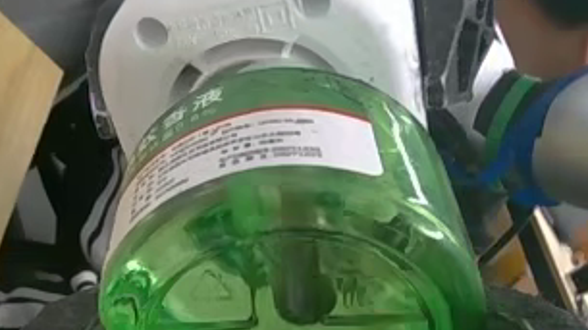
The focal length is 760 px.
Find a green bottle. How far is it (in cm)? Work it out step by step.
Pixel: (294, 300)
Edges: (101, 304), (460, 225)
Apparent size = √((460 - 101)² + (304 - 225)²) = 368 px
Real size ≈ 4.1 cm
Depth = focal length × real size / apparent size = 760 × 4.1 / 368 = 8.5 cm
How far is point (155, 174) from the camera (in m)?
0.089
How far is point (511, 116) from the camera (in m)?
0.349
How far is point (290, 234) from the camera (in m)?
0.080
